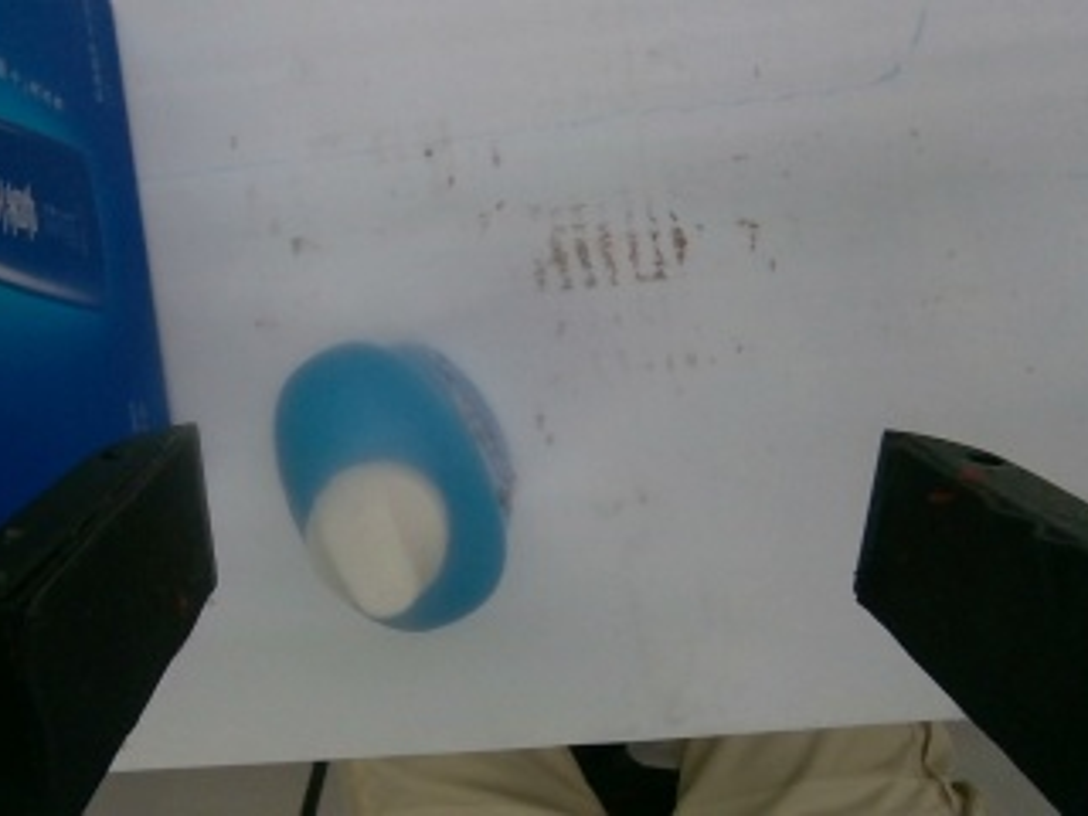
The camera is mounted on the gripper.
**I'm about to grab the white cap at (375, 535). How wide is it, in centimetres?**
about 3.3 centimeters

